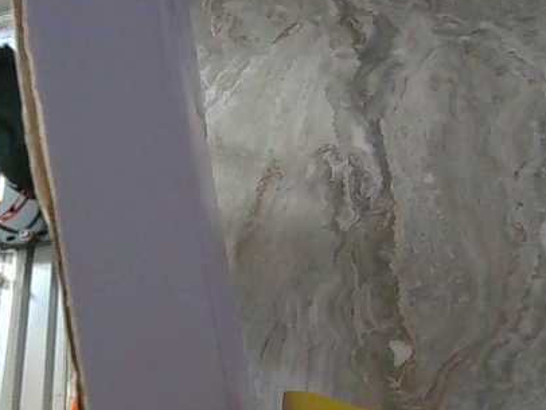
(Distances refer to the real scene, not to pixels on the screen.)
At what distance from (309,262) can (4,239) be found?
314mm

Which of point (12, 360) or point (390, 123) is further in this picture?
point (390, 123)

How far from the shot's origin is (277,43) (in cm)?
65.4

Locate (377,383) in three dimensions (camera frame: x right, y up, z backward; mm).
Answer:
(85, -147, -435)

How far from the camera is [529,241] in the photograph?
19.42 inches

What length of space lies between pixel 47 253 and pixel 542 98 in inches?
21.28

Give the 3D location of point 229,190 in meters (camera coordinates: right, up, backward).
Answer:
(-0.046, 0.015, -0.545)

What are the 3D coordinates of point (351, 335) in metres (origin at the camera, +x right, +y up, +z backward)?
(0.067, -0.113, -0.457)

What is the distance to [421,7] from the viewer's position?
0.667 m

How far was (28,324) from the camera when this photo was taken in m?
0.481

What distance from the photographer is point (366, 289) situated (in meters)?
0.478

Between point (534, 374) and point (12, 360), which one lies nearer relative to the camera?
point (534, 374)

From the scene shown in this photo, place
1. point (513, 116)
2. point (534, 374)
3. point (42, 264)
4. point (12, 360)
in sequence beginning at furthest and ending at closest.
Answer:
point (513, 116) > point (42, 264) > point (12, 360) > point (534, 374)

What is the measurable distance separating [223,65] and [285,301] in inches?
12.38

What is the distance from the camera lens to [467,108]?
57.8 cm

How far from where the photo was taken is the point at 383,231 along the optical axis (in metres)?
0.509

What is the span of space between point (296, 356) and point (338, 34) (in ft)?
1.309

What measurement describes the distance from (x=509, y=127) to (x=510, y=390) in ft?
0.882

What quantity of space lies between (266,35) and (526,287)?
0.410 meters

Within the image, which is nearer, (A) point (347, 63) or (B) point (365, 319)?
(B) point (365, 319)

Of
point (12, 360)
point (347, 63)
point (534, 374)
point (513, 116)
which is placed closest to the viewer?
point (534, 374)

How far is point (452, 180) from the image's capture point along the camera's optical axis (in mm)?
532

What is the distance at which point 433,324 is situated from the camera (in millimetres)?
458
